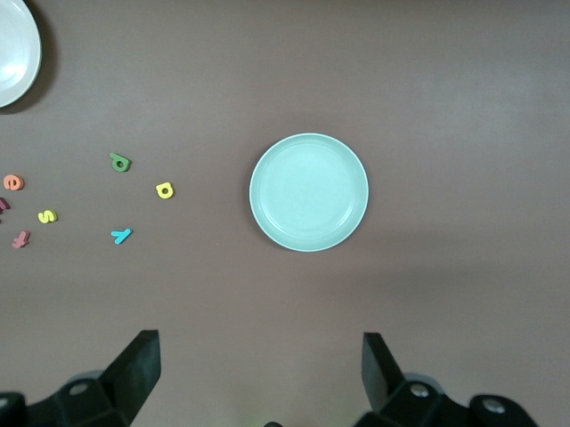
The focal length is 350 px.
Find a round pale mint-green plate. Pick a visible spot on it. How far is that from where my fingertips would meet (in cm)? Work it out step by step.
Where the fingertips would meet: at (264, 340), depth ≈ 16.4 cm
Round pale mint-green plate: at (309, 182), depth ≈ 58.9 cm
Ahead = object depth − fingertip depth = 58.9 − 16.4 = 42.5 cm
Right of the fingertips ≈ 4.9 cm
Down from the fingertips ≈ -11.5 cm
Straight-line distance = √(ahead² + right² + down²) = √(42.5² + 4.9² + (-11.5)²) = 44.3 cm
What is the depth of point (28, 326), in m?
0.615
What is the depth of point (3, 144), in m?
0.558
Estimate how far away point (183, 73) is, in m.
0.552
